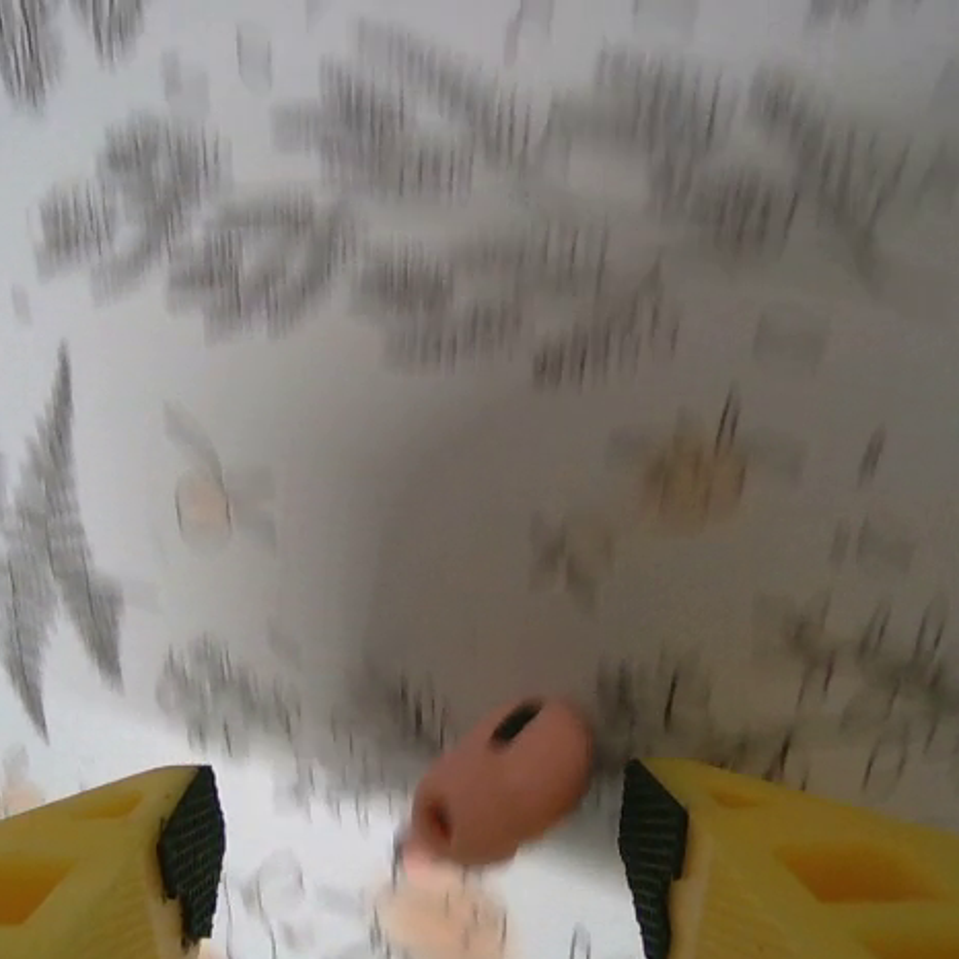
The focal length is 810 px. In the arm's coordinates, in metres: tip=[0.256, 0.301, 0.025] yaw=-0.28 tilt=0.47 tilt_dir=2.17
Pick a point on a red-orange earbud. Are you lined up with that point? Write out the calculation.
Red-orange earbud: pixel (499, 783)
Where the gripper would land: (427, 794)
Gap right in the image ≈ 0.008 m
Gap up in the image ≈ 0.001 m
Image right, in the arm's axes = (cos(yaw), sin(yaw)) = (cos(-0.28), sin(-0.28)) = (0.961, -0.276)
Image up, in the arm's axes = (-sin(yaw), cos(yaw)) = (0.276, 0.961)
Move = gap right · image right + gap up · image up = 0.008 · (0.961, -0.276) + 0.001 · (0.276, 0.961) = (0.008, -0.001) m
New position = tip + move = (0.256, 0.301) + (0.008, -0.001) = (0.264, 0.300) m
Distance to move = √(0.008² + (-0.001)²) = 0.008 m
Lined up (within 0.02 m)? 0.008 < 0.02, so yes
